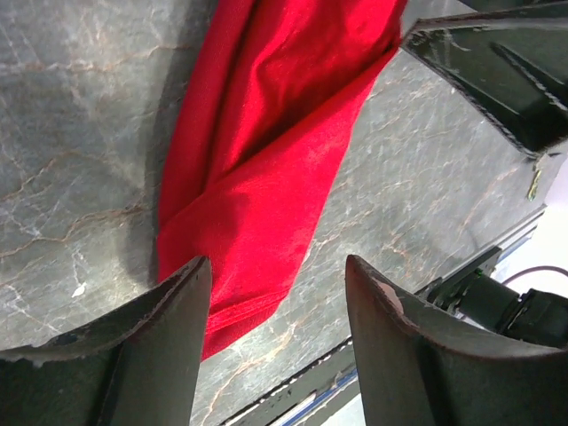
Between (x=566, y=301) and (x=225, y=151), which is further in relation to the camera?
(x=566, y=301)

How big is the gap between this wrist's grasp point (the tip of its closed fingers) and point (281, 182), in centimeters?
4.0

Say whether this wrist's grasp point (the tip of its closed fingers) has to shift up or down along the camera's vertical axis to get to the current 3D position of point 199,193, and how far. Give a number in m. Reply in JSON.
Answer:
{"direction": "up", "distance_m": 0.027}

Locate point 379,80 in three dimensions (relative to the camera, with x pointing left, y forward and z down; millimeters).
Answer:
(-54, 217, -75)

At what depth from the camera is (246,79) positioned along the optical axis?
0.467 ft

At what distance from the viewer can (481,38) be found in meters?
0.154

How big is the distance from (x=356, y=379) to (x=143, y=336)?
1.273 ft

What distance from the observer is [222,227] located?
0.529 ft

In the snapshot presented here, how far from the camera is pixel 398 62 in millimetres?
222

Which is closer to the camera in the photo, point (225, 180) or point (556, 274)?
point (225, 180)

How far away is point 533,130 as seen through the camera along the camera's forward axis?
0.170 metres

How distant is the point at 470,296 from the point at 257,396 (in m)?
0.341

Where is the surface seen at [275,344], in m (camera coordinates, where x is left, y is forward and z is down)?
(0.006, 0.275, 0.095)

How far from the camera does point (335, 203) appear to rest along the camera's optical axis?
0.244m

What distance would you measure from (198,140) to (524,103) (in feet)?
0.463

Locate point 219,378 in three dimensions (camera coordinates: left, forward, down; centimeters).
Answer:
(4.2, 24.8, 10.8)

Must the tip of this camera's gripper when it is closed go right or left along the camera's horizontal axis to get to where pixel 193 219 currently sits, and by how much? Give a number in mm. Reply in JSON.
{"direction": "left", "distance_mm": 34}

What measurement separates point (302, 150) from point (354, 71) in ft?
0.142

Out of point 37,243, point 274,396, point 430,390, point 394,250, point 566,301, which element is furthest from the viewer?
point 566,301

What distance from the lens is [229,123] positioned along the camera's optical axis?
14.7 centimetres

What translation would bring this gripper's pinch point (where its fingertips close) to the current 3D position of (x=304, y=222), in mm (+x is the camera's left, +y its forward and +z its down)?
(-14, 49, -14)

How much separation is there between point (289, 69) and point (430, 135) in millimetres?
170

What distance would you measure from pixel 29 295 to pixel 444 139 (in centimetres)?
28.9

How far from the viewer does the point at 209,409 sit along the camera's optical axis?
256 mm

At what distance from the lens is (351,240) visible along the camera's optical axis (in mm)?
279

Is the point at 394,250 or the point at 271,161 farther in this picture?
the point at 394,250

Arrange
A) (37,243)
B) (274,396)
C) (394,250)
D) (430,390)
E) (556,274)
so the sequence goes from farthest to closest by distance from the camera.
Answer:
(556,274), (394,250), (274,396), (37,243), (430,390)
